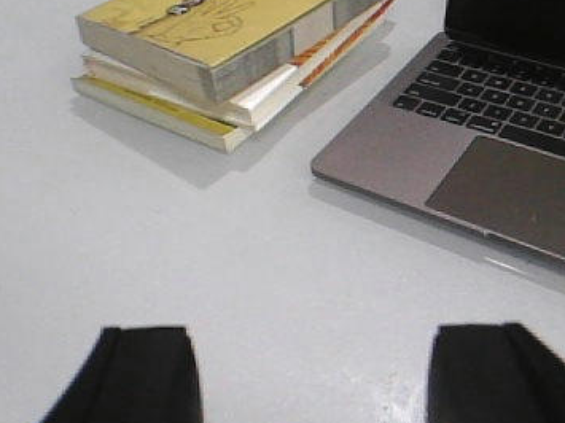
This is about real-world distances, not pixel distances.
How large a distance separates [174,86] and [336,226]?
0.511ft

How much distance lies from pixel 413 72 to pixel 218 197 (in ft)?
0.62

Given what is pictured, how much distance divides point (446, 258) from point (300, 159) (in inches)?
5.09

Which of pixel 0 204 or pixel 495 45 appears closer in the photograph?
pixel 0 204

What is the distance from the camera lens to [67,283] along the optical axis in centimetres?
45.9

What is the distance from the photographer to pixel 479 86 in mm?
572

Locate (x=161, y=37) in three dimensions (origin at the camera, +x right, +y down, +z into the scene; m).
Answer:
(-0.083, -0.120, 0.535)

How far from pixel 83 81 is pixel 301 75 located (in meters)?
0.17

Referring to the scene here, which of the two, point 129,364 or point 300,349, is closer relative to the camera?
point 129,364

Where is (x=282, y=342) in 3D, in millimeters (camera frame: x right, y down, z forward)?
(0, 69, 419)

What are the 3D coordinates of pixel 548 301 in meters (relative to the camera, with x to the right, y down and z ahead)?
(0.145, 0.049, 0.429)

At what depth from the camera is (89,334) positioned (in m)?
0.43

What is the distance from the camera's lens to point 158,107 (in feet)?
1.84

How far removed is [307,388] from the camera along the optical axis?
397 mm

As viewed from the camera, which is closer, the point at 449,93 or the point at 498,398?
the point at 498,398

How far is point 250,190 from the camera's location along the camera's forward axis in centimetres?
51.3

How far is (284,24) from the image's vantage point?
1.749 ft

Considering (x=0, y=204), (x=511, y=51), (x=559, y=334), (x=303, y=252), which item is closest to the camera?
(x=559, y=334)

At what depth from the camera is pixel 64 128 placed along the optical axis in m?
0.58

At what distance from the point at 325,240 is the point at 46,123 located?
243 millimetres

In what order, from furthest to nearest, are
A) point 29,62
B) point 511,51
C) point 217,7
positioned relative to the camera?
point 29,62 → point 511,51 → point 217,7

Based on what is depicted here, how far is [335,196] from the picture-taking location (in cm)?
50.2

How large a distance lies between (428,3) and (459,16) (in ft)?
0.26
